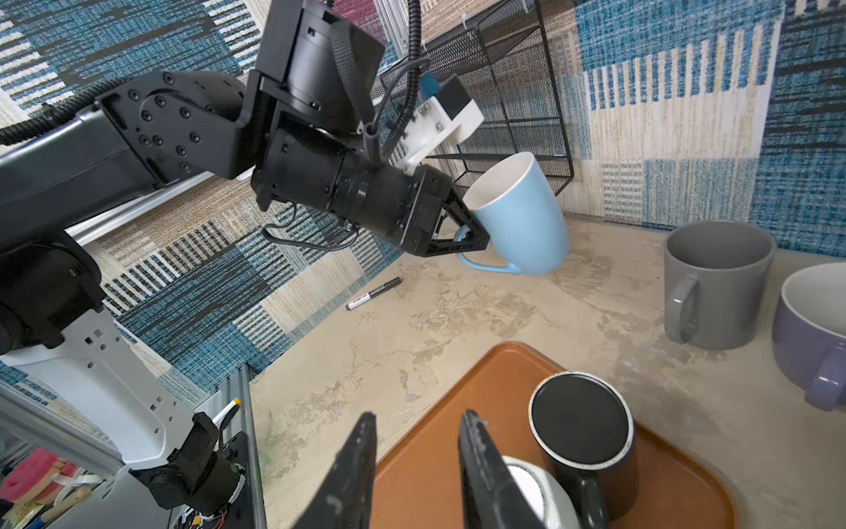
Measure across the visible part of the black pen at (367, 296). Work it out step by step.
Real span ≈ 14.6 cm
Edges: (346, 308), (400, 279)
Span in the image = √((400 − 346)² + (308 − 279)²) = 61 px
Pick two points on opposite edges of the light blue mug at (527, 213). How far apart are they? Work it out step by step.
Real span ≈ 9.2 cm
Edges: (469, 210), (562, 215)
Span in the image = √((562 − 469)² + (215 − 210)²) = 93 px
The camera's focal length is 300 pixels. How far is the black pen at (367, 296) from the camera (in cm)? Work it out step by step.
Distance = focal length × real span / span in the image = 300 × 14.6 / 61 = 71.8 cm
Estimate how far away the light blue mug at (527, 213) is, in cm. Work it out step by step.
Distance = focal length × real span / span in the image = 300 × 9.2 / 93 = 29.7 cm
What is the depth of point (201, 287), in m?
0.66
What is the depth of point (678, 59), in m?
0.39
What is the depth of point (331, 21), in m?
0.18
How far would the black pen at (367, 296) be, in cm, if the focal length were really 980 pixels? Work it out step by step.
Distance = focal length × real span / span in the image = 980 × 14.6 / 61 = 234.6 cm
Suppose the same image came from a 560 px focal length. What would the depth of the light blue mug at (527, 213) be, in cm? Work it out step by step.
Distance = focal length × real span / span in the image = 560 × 9.2 / 93 = 55.4 cm
